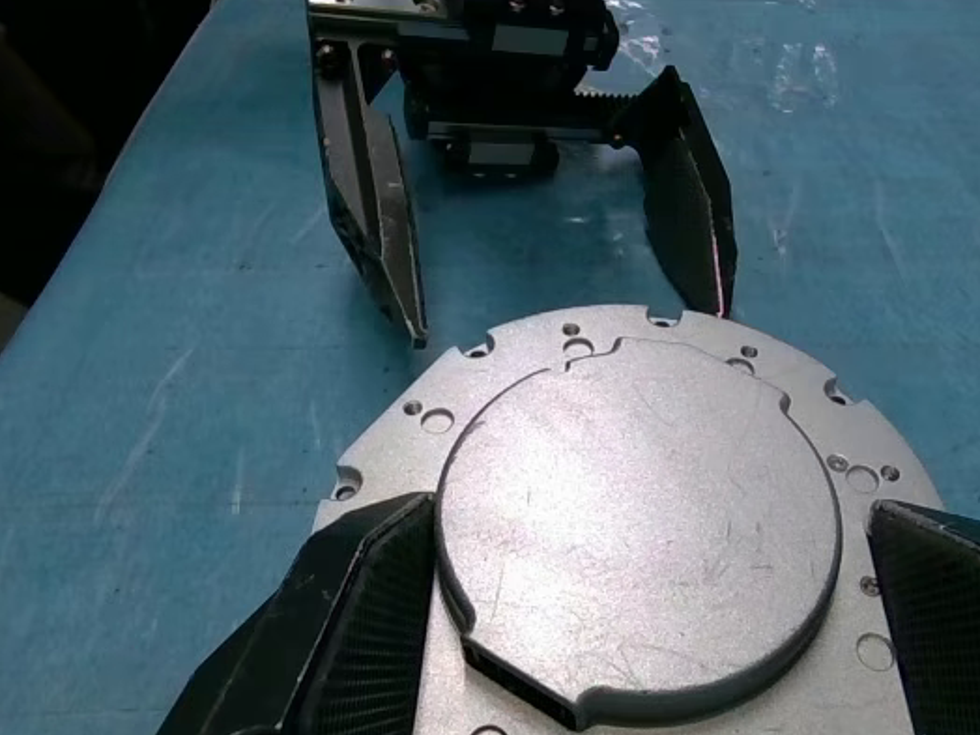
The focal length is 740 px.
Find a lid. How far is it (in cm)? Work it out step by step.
Position in the image: (642, 533)
Opposite edges: (455, 602), (825, 470)
Span in the image = √((825 - 455)² + (602 - 470)²) = 393 px
Actual span ≈ 5.3 cm
Distance = focal length × actual span / span in the image = 740 × 5.3 / 393 = 10.0 cm
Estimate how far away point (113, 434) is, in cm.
16.8
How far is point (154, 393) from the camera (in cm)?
17.6
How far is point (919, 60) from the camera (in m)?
0.30
